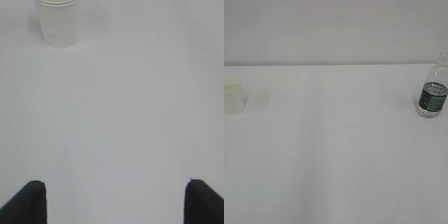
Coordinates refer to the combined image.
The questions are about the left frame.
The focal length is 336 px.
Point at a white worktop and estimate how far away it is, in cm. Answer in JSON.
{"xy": [117, 120], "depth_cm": 44.1}
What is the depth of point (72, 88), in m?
0.476
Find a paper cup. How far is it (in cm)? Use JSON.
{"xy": [57, 11], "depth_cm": 47.3}
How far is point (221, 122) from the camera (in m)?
0.444
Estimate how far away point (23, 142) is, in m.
0.416
